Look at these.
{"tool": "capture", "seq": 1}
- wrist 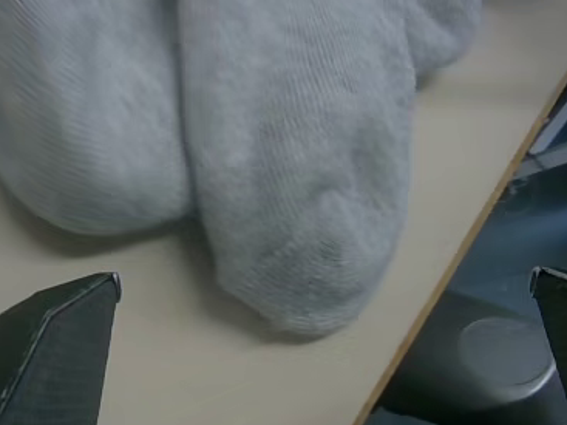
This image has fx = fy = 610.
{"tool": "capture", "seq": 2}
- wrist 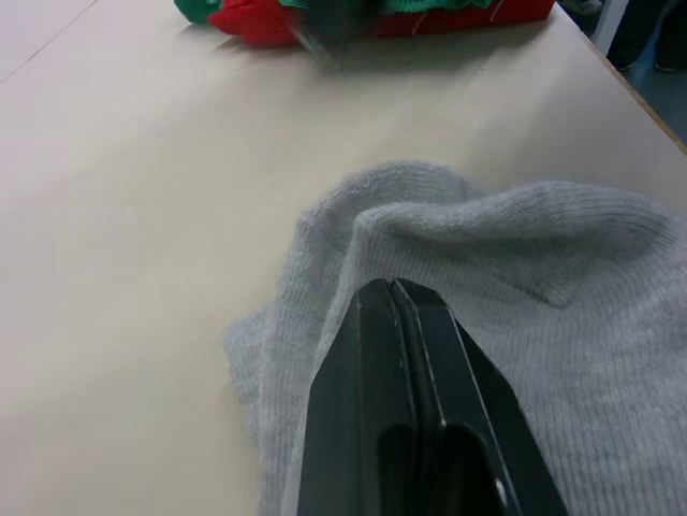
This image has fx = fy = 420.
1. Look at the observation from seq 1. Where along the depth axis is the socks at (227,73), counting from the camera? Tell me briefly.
12.0 centimetres.
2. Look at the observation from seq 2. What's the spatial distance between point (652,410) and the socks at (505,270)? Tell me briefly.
Somewhere around 4.0 centimetres.
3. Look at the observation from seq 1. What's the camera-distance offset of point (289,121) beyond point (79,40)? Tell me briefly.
Point (289,121) is 2.2 centimetres farther back.
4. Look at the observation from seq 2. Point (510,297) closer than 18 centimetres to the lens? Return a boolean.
true
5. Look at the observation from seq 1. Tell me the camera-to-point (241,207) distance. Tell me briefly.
The camera is 11.5 centimetres from point (241,207).
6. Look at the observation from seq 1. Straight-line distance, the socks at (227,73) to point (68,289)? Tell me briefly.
The distance is about 5.6 centimetres.
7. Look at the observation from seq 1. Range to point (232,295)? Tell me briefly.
I'd estimate 12.4 centimetres.
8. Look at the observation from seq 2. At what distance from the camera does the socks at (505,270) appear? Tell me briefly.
Maybe 10.2 centimetres.
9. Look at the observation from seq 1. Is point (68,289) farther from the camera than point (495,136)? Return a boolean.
false
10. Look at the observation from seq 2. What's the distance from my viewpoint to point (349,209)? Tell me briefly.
11.1 centimetres, roughly.
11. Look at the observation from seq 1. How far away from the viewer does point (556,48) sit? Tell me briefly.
I'd say 23.0 centimetres.
